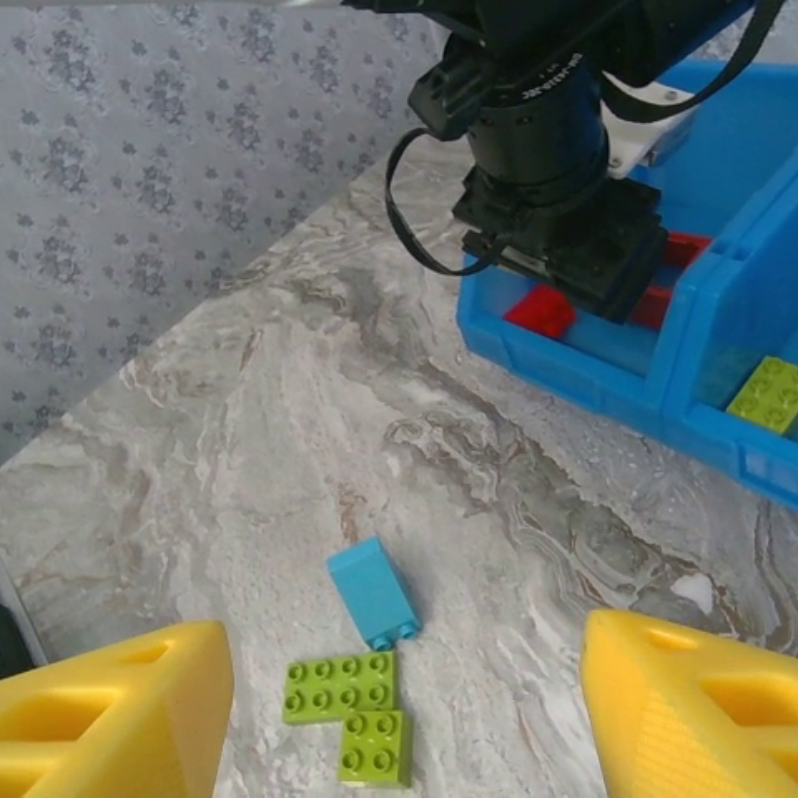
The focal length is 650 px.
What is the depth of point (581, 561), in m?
0.361
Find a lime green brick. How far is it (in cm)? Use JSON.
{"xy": [778, 391], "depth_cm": 36.1}
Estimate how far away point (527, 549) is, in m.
0.376
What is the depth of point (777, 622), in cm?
31.0
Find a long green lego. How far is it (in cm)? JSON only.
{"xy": [331, 689], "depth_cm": 35.0}
